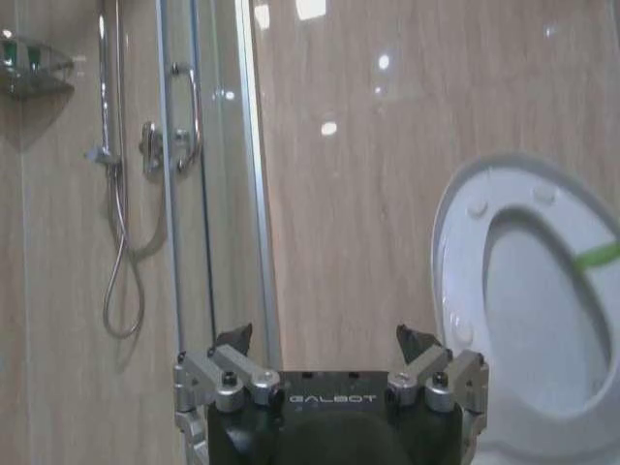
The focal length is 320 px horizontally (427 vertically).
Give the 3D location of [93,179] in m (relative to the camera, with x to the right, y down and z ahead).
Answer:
(-0.775, -0.147, 1.093)

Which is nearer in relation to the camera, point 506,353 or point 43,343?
point 506,353

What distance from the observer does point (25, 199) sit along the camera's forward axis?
3.659 feet

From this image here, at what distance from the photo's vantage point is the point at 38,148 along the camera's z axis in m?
1.131

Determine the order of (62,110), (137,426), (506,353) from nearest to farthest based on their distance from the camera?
(506,353)
(137,426)
(62,110)

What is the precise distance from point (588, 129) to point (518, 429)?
0.697m

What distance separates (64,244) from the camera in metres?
1.081

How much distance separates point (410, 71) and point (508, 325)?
623 millimetres

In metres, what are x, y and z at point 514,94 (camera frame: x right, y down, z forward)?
(0.582, -0.308, 0.905)

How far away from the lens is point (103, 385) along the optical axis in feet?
3.325

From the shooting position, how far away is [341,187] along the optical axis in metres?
0.978

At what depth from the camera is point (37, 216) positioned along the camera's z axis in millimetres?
1105

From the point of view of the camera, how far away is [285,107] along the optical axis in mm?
1015

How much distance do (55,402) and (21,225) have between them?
48.3 cm

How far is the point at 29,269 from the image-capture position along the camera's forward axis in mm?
1085

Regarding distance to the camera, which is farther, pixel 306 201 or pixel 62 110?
pixel 62 110

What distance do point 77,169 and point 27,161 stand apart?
206 millimetres

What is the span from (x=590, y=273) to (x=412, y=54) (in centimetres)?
64.3

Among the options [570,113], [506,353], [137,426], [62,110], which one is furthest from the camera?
[62,110]

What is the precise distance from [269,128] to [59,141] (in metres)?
0.783

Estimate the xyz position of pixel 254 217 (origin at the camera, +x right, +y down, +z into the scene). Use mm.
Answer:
(-186, -43, 975)

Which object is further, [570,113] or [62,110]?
[62,110]

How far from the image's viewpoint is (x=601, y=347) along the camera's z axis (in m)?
0.573
